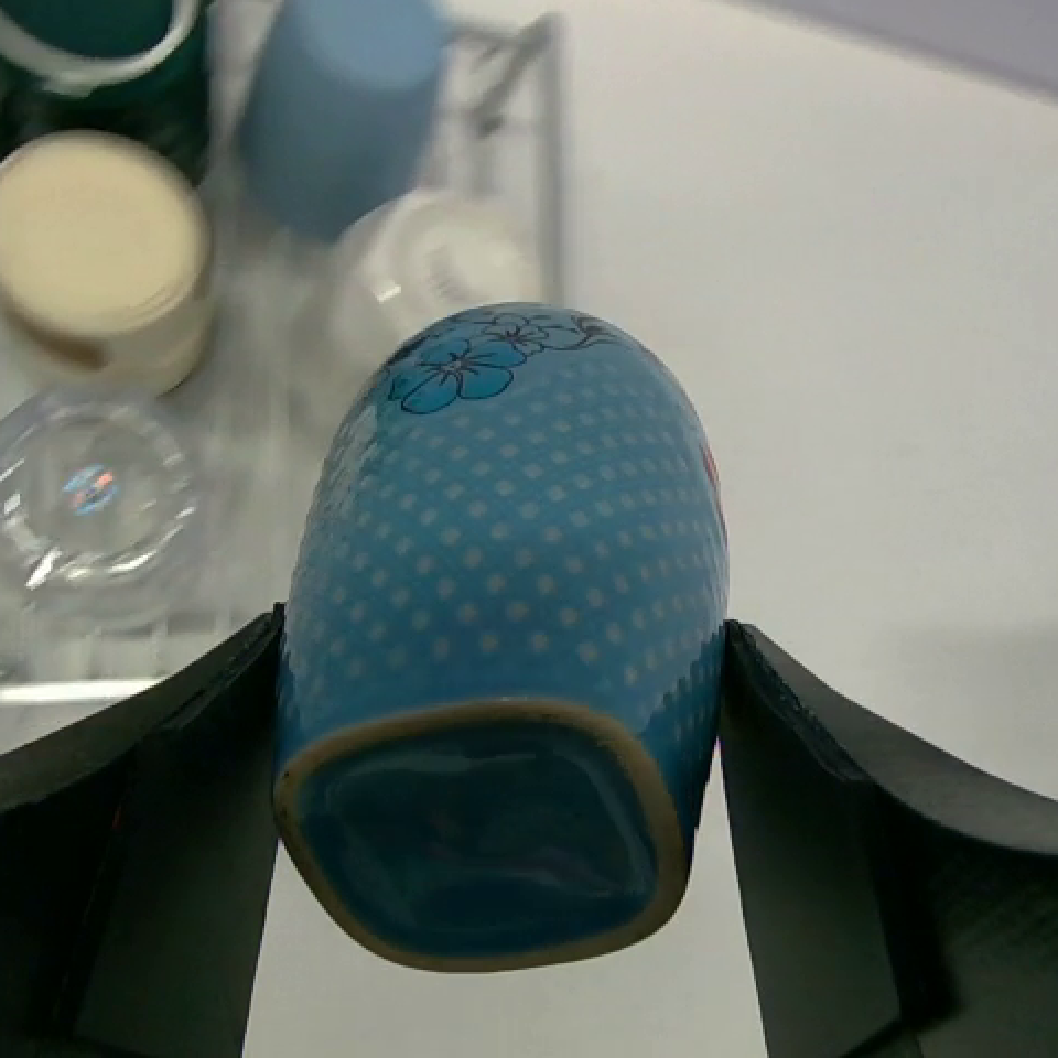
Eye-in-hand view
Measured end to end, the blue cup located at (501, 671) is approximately 109 mm.
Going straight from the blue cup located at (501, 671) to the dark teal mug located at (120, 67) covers 271 mm.
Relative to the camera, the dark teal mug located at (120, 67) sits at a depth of 272 mm.
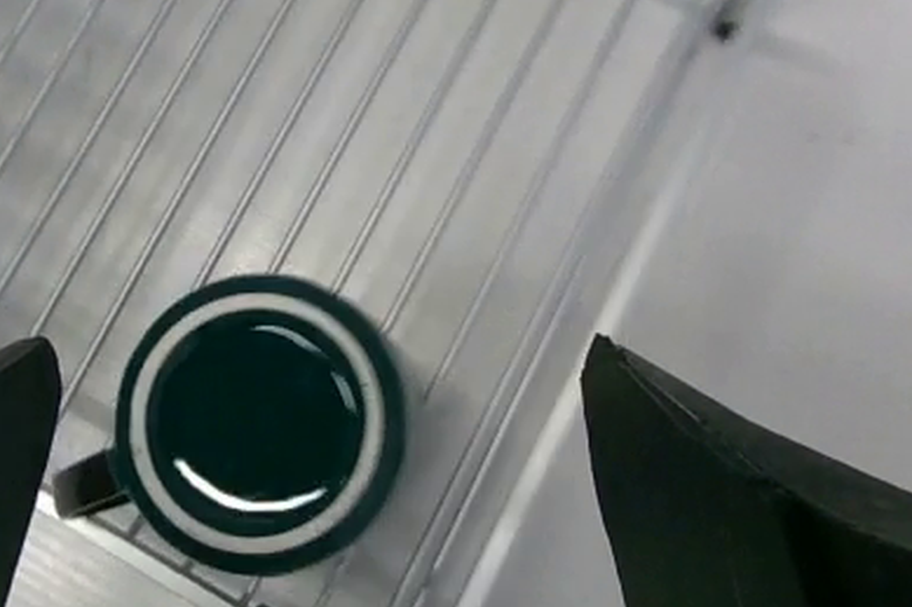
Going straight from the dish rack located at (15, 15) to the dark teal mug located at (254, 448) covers 270 mm.
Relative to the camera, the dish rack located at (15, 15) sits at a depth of 422 mm.
